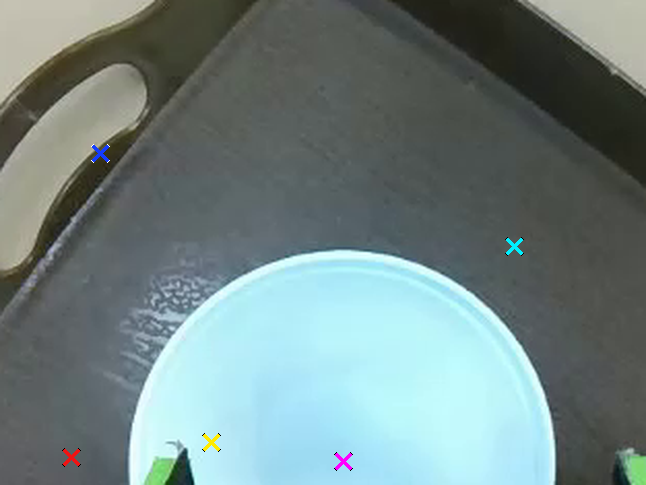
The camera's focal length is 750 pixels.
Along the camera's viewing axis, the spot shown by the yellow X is 19 cm out.
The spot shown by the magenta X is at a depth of 19 cm.
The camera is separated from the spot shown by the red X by 24 cm.
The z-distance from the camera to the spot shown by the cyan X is 26 cm.
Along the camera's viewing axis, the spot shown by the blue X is 26 cm out.
